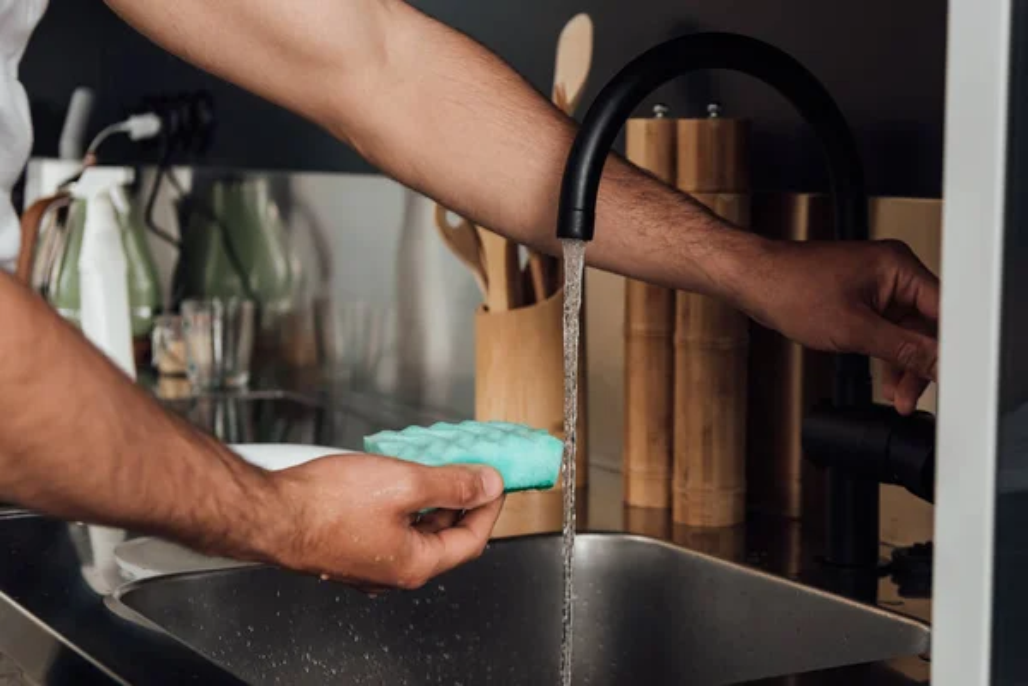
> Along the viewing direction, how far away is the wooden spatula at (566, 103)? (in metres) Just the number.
2.022
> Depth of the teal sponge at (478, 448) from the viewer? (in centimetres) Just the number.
151.1
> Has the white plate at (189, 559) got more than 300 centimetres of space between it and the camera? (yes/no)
no
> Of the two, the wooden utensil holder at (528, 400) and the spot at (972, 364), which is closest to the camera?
spot at (972, 364)
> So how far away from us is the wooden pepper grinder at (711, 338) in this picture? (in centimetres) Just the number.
183.2
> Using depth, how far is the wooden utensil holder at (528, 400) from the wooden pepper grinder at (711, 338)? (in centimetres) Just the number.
20.2
